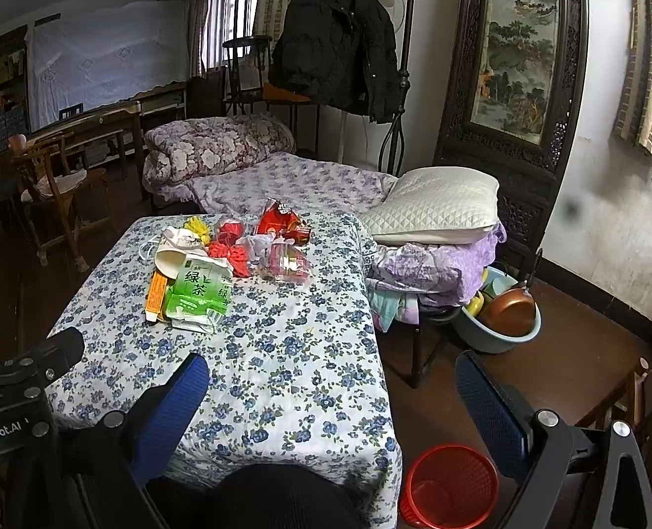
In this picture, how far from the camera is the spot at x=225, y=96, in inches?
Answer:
101.6 inches.
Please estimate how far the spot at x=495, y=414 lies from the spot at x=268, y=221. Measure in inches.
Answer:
19.6 inches.
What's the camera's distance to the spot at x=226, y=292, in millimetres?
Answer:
399 millimetres.
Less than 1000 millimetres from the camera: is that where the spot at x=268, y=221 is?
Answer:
Yep.
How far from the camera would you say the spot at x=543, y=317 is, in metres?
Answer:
1.122 metres.
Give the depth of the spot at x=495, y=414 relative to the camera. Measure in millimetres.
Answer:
78 millimetres.
